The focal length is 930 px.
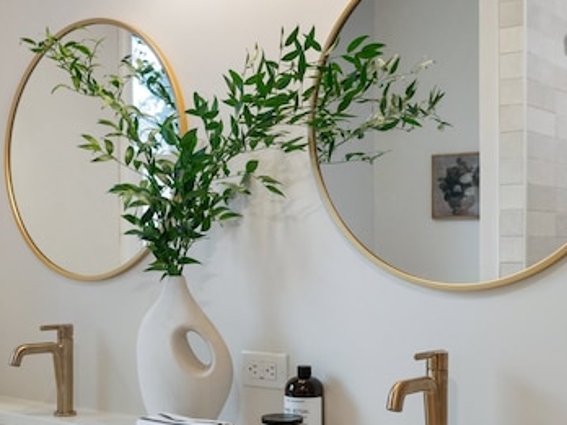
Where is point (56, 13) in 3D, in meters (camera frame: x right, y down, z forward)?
(-0.60, -0.52, 2.46)

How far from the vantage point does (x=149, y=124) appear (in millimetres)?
2204

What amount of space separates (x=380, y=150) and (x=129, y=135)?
1.85 ft

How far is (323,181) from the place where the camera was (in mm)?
1932

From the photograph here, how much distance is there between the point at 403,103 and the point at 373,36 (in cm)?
15

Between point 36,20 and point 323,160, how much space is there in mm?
1019

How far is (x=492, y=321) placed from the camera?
5.62 ft

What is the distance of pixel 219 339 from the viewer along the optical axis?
196 cm

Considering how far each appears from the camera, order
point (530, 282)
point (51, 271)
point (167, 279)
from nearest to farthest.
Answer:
point (530, 282) < point (167, 279) < point (51, 271)

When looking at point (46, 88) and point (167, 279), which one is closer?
point (167, 279)

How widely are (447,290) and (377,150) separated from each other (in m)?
0.32

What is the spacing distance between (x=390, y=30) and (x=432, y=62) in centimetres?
12

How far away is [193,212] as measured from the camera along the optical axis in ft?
6.43

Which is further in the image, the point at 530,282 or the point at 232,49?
the point at 232,49

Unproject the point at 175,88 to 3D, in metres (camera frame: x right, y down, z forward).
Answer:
(-0.25, -0.29, 2.18)

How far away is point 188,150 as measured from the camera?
6.31ft

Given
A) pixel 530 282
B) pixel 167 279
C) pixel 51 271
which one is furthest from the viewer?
pixel 51 271

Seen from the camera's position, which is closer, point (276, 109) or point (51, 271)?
point (276, 109)

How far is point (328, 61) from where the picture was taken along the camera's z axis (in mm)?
1928

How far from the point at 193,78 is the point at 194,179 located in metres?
0.33

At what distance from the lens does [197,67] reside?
2.16 metres

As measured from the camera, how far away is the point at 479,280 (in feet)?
5.65

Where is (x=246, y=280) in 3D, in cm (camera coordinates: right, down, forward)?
(-8, 15, 206)
